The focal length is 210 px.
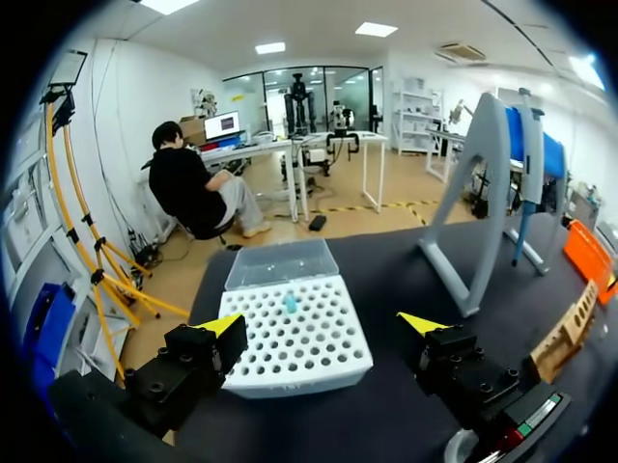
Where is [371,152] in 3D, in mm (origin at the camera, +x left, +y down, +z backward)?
(-1096, -1884, -3981)

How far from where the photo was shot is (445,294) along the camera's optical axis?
252mm

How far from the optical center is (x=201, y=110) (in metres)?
2.895

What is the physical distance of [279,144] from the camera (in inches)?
55.48

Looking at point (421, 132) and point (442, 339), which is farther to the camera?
point (421, 132)

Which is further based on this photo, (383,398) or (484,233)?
(484,233)

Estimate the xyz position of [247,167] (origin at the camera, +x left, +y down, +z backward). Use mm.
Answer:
(1415, -1462, -3686)

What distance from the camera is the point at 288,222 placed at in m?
1.911

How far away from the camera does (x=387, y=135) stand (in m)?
4.176

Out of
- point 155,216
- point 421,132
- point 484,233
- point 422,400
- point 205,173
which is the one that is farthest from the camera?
point 421,132

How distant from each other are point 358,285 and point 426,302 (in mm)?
101

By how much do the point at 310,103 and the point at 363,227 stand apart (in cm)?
202.6

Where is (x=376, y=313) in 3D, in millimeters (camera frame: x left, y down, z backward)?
(-71, 92, -242)

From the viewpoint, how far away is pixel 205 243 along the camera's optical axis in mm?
1729

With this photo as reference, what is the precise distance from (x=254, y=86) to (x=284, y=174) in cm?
346.1

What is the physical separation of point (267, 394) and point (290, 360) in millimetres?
57

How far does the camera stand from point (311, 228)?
1.751m

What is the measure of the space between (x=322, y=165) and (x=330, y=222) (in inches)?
56.71

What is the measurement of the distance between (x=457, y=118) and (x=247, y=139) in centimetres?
267.4

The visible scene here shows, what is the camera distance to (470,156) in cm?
18.2

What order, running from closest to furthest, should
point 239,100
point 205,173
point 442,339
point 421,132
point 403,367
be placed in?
point 442,339 → point 403,367 → point 205,173 → point 421,132 → point 239,100

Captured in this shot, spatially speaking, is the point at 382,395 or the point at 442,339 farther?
the point at 382,395

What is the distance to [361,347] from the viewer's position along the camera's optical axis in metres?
0.148
